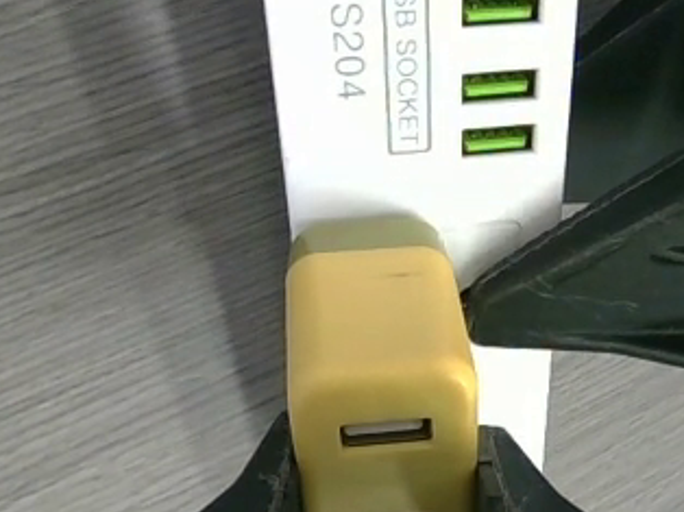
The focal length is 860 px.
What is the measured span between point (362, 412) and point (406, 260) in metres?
0.03

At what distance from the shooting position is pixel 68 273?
0.19 m

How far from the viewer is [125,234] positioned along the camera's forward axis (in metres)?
0.19

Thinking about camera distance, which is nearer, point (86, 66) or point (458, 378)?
point (458, 378)

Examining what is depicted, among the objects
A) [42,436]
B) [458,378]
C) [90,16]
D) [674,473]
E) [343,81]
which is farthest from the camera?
[674,473]

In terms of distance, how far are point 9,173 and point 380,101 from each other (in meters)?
0.08

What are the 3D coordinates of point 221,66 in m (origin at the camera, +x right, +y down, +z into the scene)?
(-0.025, -0.039, 0.186)

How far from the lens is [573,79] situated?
0.573 feet

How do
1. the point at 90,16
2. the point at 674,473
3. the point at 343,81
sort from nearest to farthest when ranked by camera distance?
1. the point at 343,81
2. the point at 90,16
3. the point at 674,473

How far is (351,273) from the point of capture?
13.0cm

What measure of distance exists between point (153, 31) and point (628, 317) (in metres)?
0.11

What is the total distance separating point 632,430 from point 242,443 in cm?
13.6

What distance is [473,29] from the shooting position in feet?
0.44

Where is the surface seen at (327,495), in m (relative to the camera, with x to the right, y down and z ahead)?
(-0.002, 0.034, 0.121)

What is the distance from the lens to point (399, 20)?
13.3cm

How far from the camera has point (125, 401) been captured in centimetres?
20.2

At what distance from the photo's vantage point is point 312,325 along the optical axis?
0.399 ft

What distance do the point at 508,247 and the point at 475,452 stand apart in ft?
0.15

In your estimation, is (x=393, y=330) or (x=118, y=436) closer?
(x=393, y=330)

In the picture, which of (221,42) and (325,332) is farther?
(221,42)

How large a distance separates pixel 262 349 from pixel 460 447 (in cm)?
10.0

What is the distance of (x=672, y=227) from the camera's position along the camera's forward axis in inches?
5.46

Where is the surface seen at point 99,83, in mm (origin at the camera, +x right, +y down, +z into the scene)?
(-48, -34, 178)
